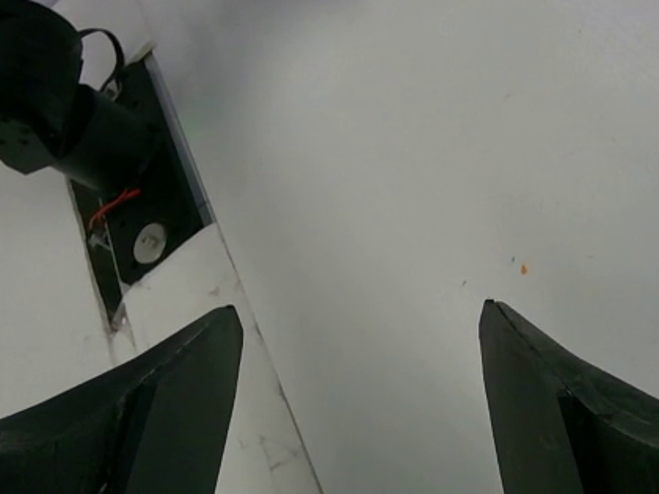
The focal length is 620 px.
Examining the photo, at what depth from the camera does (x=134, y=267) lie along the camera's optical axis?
1.431 feet

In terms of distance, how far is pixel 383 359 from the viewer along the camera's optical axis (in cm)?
30.9

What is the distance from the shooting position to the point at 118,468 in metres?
0.084

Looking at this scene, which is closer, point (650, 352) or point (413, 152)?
point (650, 352)

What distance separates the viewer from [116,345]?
1.384 ft

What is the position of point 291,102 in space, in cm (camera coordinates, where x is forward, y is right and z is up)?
(41.4, -2.5, 9.6)

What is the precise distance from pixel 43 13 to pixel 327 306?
24.0 centimetres

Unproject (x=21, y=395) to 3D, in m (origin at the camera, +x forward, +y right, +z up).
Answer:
(0.459, -0.219, -0.106)

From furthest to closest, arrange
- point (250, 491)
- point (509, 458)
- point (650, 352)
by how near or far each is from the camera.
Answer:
point (250, 491), point (650, 352), point (509, 458)

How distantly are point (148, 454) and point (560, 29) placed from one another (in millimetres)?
307

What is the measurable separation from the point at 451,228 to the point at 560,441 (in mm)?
235

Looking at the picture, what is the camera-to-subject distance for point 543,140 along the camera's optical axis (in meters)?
0.301

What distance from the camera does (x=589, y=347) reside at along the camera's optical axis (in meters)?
0.256

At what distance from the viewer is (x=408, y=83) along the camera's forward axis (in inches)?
14.29

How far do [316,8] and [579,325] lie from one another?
0.291m

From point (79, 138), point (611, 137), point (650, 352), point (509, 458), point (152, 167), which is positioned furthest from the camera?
point (152, 167)

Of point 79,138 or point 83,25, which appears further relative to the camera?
point 83,25

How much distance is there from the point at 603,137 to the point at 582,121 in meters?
0.014

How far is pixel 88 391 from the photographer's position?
97mm

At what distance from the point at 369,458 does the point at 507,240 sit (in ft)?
0.403

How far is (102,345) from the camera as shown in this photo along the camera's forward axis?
0.430 meters

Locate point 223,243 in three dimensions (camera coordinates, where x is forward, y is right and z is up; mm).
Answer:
(399, -66, 2)
